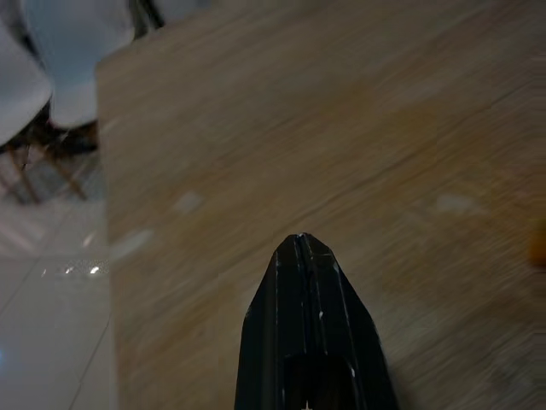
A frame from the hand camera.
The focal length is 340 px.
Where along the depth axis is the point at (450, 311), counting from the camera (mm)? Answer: 152mm
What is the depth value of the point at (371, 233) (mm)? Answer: 188mm
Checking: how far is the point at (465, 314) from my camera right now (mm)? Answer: 150mm
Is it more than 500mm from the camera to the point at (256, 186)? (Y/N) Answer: N
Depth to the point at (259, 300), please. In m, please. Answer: 0.08m
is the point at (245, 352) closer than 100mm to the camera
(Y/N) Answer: Y
